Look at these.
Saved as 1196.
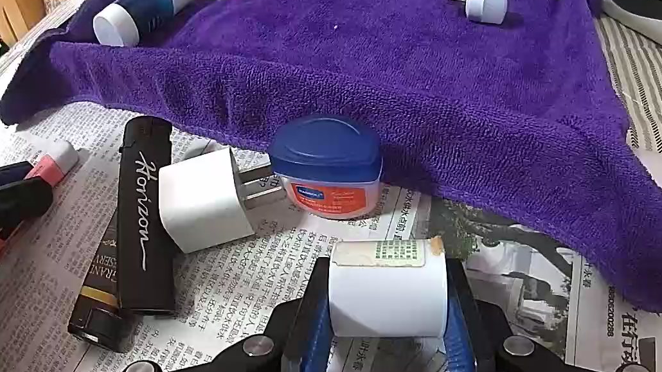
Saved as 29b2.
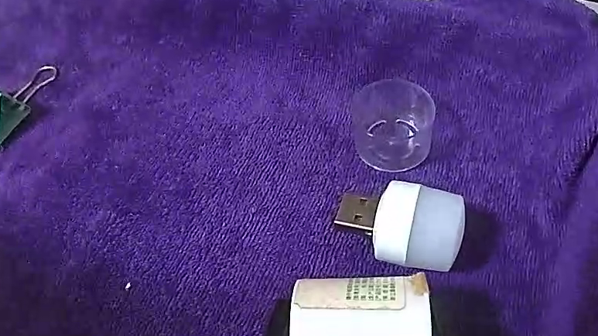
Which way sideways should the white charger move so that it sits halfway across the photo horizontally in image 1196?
right
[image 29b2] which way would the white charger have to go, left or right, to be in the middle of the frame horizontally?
left
